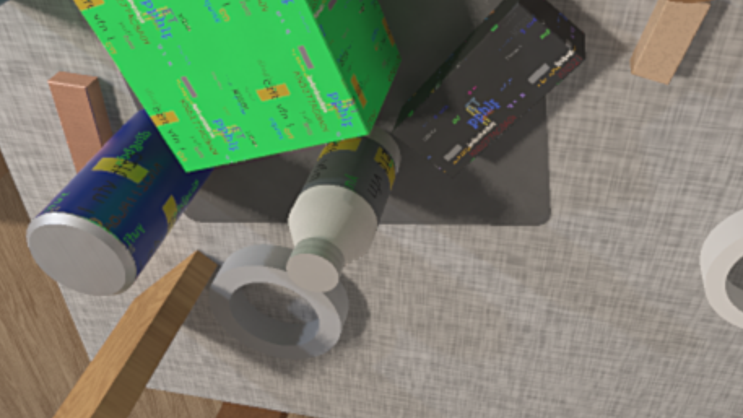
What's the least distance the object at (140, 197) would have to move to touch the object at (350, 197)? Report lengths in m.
0.08
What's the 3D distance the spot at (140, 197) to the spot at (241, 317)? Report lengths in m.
0.20
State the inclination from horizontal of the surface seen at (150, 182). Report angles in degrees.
90
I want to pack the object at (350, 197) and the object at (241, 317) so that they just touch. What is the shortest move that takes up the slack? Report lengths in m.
0.09
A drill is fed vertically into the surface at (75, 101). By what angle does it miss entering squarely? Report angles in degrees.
0
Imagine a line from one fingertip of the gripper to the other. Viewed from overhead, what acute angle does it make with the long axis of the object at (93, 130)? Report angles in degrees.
85
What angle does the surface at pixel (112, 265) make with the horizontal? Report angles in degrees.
1
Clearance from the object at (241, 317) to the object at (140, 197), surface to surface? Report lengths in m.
0.07
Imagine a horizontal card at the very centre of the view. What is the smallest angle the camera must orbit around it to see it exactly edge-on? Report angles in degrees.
47
